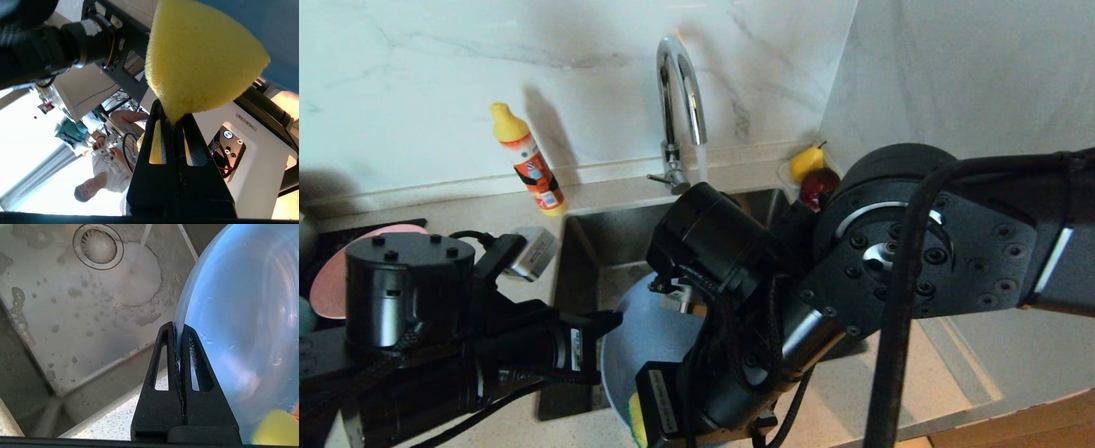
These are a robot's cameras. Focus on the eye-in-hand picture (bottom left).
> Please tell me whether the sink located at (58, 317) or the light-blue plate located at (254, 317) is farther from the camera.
the sink
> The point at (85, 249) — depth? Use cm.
~46.2 cm
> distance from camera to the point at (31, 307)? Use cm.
~41.3 cm
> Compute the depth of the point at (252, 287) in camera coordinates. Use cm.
~17.3 cm
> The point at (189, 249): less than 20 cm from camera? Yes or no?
no
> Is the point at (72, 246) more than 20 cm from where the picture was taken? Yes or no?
yes
